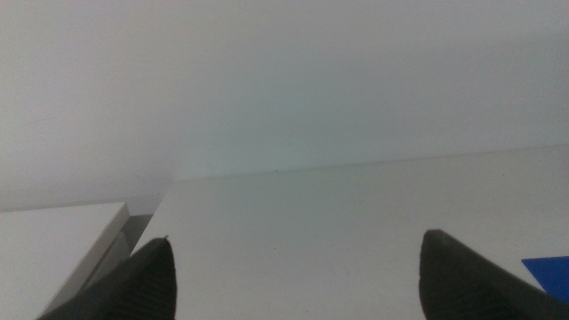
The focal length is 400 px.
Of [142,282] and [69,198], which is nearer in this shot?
[142,282]

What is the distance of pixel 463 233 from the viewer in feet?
1.485

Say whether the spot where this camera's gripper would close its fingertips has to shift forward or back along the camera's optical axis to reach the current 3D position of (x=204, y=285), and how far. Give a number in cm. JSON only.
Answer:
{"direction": "forward", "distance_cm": 29.5}

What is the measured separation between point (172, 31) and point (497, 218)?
489mm

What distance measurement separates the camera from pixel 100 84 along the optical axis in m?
0.606

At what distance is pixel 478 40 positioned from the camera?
0.583 meters

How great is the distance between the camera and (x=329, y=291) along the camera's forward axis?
1.272 feet

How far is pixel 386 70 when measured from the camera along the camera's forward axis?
23.57 inches

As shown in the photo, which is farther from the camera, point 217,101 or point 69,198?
point 69,198

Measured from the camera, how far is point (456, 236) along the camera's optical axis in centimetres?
44.8

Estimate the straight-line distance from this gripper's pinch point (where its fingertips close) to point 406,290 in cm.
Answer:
29.7

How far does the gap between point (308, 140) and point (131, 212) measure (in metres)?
0.327

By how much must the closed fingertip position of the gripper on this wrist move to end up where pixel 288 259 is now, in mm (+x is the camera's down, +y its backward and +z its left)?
(77, -322, -1)

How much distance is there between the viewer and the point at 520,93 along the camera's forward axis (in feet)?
2.015

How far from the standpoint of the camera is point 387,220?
0.493 m

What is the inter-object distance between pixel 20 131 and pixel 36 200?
0.410ft

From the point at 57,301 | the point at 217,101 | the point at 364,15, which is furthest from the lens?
the point at 217,101

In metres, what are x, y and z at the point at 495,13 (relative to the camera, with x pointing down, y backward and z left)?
(-0.206, -0.569, -0.297)

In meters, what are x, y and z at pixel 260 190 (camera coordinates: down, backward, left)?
(0.046, -0.605, 0.036)

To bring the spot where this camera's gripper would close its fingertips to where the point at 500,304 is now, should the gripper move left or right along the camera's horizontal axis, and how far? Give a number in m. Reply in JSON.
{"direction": "right", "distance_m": 0.038}

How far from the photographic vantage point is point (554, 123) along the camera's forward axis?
633 millimetres

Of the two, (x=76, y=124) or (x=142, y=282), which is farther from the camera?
(x=76, y=124)

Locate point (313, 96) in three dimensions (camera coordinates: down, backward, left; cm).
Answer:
(-9.7, -61.3, -4.5)

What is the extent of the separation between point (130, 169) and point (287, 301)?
1.311 ft

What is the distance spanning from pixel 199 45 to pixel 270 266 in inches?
13.20

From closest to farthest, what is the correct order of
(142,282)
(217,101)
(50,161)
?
(142,282) → (217,101) → (50,161)

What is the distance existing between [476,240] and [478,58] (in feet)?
0.961
